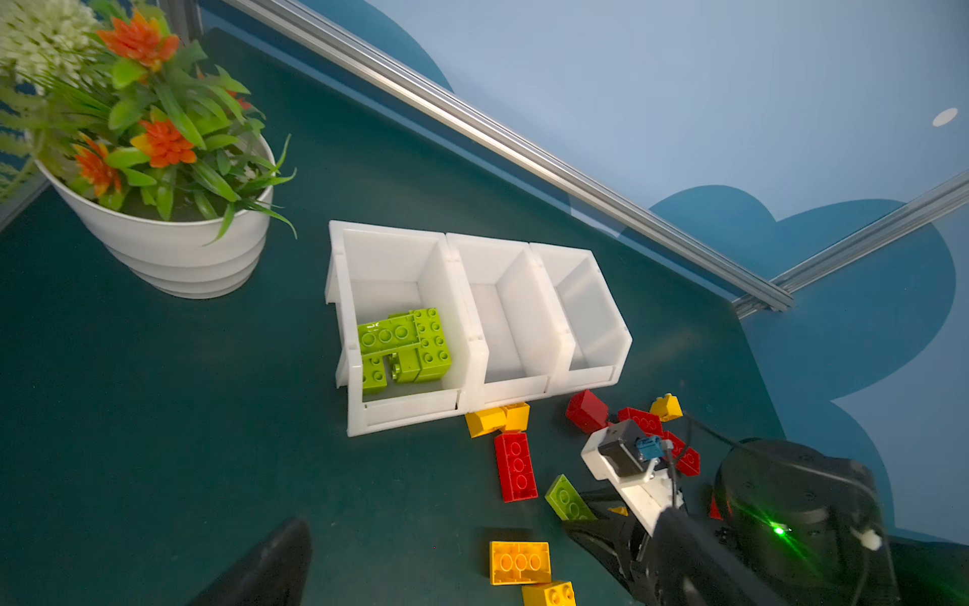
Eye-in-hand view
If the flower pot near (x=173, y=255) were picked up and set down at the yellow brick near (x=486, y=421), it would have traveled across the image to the right.
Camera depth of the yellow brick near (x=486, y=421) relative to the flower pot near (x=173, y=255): farther.
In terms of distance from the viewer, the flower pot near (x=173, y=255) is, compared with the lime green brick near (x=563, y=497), closer.
